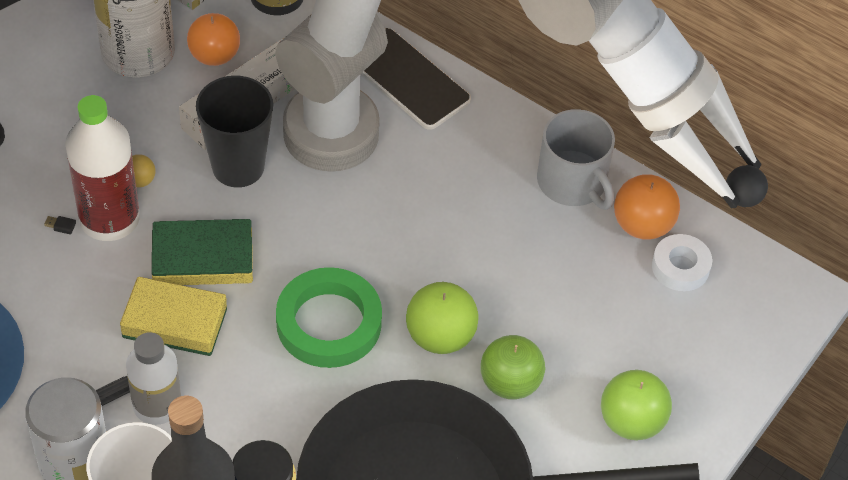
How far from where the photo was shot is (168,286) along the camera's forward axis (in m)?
2.018

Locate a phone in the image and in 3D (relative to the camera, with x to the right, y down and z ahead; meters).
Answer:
[416, 83], at (-0.009, -0.188, 2.229)

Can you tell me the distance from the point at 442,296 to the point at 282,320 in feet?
0.581

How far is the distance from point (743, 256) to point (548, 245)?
0.729ft

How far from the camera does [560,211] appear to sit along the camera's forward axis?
2136 mm

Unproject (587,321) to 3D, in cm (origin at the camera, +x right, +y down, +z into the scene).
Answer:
(18.0, 9.0, 204.9)

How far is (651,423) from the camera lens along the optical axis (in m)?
1.919

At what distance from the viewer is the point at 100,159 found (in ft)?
6.467

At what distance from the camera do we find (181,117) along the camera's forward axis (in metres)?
2.162

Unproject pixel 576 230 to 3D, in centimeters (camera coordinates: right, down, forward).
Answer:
(17.4, -1.1, 212.2)

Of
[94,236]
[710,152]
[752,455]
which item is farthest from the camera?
[752,455]

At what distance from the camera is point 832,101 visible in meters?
2.238

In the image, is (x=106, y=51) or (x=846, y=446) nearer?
(x=106, y=51)

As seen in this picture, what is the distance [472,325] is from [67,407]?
0.436 m

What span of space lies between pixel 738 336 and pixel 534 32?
2.063ft

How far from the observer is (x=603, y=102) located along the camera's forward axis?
2.511 metres

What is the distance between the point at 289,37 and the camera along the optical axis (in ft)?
6.632

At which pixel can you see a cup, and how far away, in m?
(235, 115), 2.129 m

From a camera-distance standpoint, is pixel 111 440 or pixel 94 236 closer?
pixel 111 440
